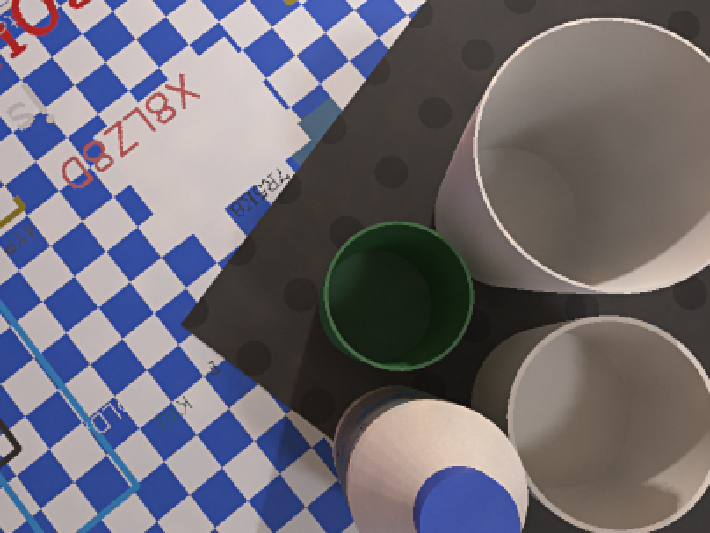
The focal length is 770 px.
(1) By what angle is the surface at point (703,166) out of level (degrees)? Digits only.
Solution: 86
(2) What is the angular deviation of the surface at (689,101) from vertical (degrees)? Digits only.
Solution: 4
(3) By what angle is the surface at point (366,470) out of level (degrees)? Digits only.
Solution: 59
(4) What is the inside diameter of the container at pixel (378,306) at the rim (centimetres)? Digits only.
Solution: 5.8
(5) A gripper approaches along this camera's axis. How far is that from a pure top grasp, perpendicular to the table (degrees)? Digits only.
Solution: 7
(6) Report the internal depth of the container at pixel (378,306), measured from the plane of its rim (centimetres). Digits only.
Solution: 8.1
